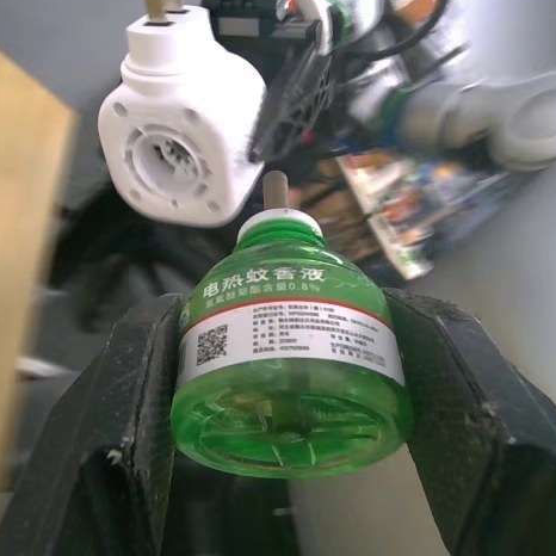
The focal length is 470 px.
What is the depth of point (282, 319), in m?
0.07
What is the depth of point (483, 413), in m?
0.06
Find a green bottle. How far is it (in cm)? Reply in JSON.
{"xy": [292, 391], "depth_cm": 6.7}
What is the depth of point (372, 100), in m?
0.34
